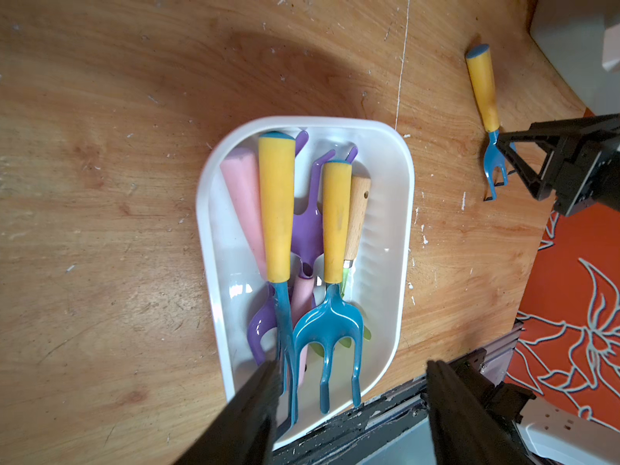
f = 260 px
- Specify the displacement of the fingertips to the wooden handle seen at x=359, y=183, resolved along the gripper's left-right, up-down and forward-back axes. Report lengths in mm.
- 10 millimeters right / 11 millimeters up / 171 millimeters forward.
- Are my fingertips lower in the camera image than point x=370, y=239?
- Yes.
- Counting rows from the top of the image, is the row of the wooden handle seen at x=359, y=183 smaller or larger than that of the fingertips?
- Smaller.
